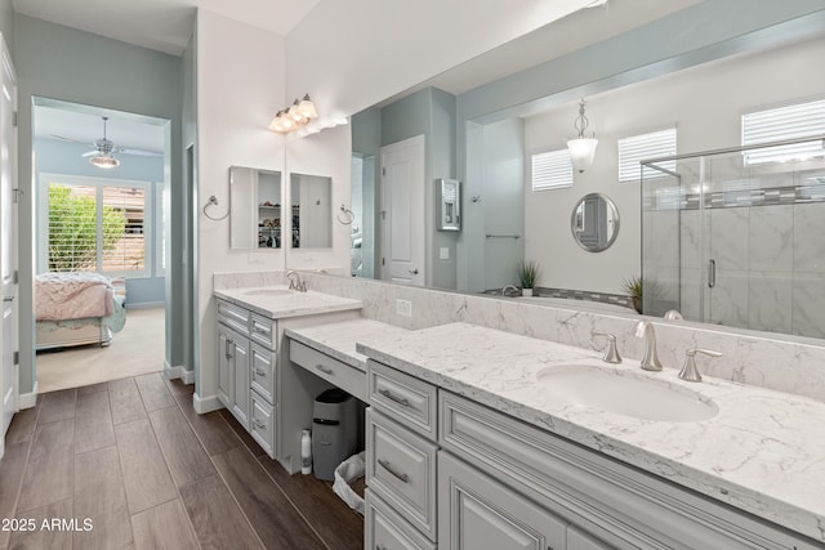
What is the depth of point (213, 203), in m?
3.16
